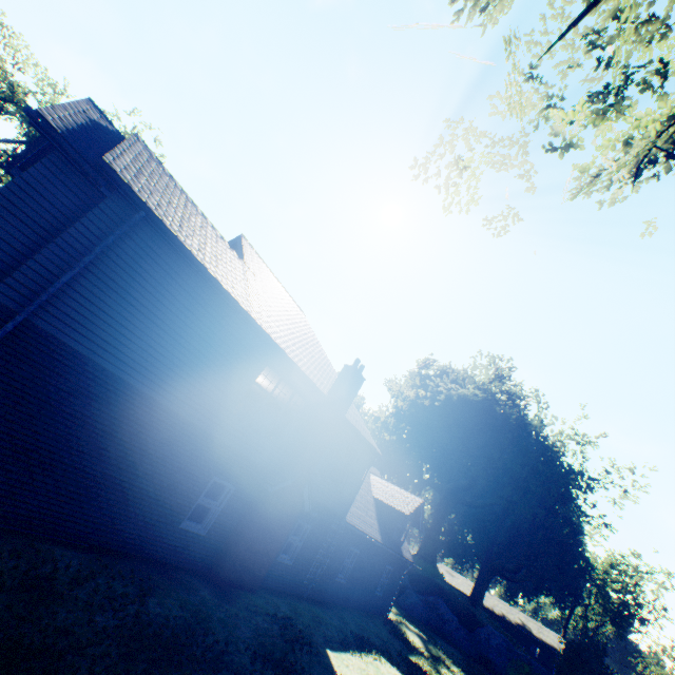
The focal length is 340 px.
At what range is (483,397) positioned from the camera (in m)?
40.5

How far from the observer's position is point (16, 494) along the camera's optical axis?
7059mm

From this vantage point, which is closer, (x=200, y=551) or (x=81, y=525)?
(x=81, y=525)

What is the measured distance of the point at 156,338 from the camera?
8.69 m

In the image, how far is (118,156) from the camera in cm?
788

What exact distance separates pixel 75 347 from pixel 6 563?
4043 millimetres

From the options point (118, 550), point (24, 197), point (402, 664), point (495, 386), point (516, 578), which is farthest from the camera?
point (516, 578)

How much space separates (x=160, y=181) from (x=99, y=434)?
6922mm

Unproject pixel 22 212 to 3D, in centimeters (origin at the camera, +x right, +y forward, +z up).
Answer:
(-646, 692, 256)

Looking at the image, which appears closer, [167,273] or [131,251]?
[131,251]

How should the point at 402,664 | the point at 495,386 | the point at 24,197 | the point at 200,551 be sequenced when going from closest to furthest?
the point at 24,197 < the point at 200,551 < the point at 402,664 < the point at 495,386

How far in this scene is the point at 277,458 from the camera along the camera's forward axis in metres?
12.4

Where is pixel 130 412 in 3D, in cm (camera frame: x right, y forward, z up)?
(-520, 847, -189)

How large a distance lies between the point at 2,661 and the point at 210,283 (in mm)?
7599

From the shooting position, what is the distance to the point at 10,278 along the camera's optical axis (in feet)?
21.4

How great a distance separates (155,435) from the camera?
901 centimetres

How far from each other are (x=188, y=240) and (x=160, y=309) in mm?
1961

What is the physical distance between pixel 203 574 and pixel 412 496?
1520 centimetres

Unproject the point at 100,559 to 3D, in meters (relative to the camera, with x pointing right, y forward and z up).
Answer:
(-5.12, 7.30, -4.80)

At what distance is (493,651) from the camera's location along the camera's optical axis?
26828 mm

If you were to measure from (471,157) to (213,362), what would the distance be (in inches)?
336

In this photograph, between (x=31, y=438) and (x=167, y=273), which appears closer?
(x=31, y=438)

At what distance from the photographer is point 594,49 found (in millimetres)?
2939
